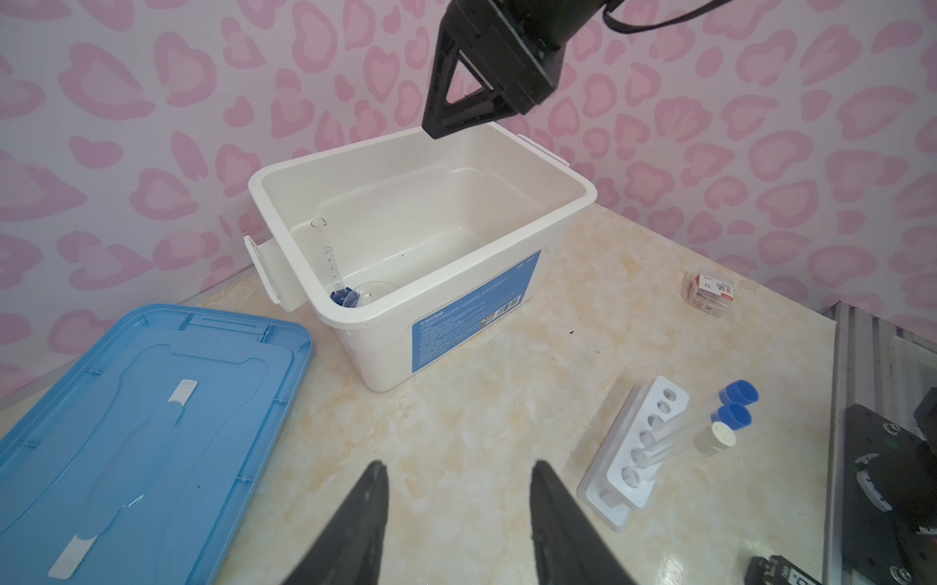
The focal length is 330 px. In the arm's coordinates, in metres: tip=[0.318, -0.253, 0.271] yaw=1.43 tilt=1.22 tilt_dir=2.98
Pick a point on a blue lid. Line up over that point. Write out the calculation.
Blue lid: pixel (733, 413)
Where the gripper would land: (433, 575)
Gap right in the picture ≈ 0.201 m
Gap up in the picture ≈ 0.068 m
Picture right, in the arm's axes = (cos(yaw), sin(yaw)) = (cos(1.43), sin(1.43)) = (0.140, 0.990)
Picture up, in the arm's axes = (-sin(yaw), cos(yaw)) = (-0.990, 0.140)
Move = gap right · picture right + gap up · picture up = 0.201 · (0.140, 0.990) + 0.068 · (-0.990, 0.140) = (-0.039, 0.209) m
Goal = tip + move = (0.318, -0.253) + (-0.039, 0.209) = (0.279, -0.044) m
Distance to move = √((-0.039)² + 0.209²) = 0.213 m
Lined up before moving (within 0.02 m)? 0.213 ≥ 0.02, so no
